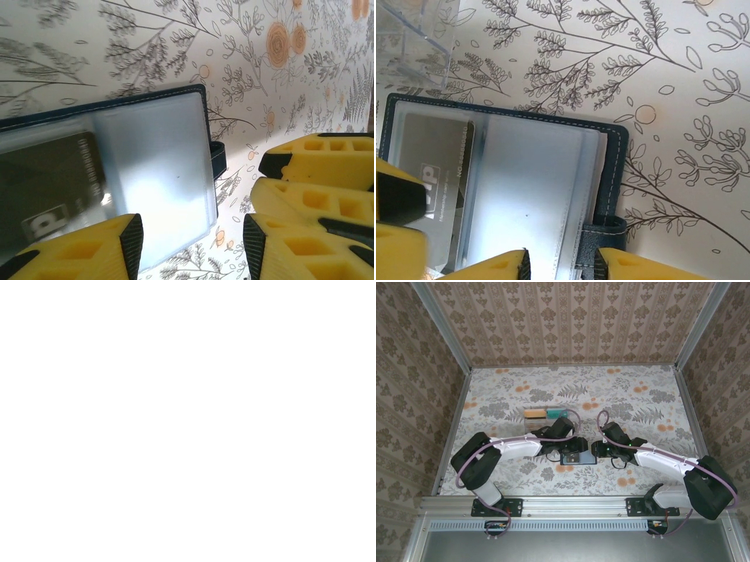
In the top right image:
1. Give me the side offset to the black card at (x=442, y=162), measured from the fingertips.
Left by 6.7 cm.
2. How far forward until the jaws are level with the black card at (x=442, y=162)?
7.3 cm.
